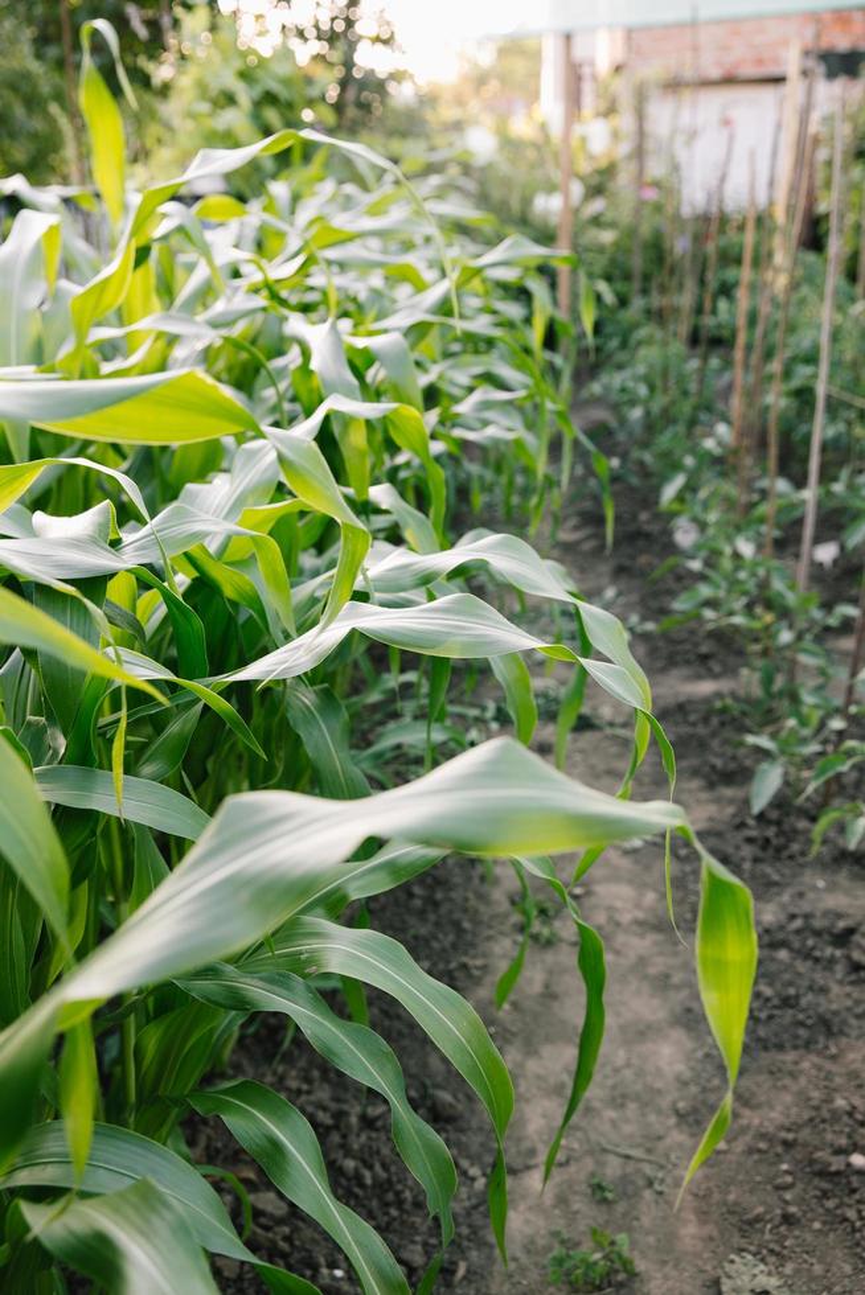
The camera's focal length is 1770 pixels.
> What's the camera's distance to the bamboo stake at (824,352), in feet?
15.2
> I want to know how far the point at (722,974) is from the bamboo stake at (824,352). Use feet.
8.5
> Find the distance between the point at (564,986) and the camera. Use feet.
13.4
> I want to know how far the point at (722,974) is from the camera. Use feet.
8.1
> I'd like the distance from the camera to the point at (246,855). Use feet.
7.7
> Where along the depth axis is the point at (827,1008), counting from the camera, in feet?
13.0
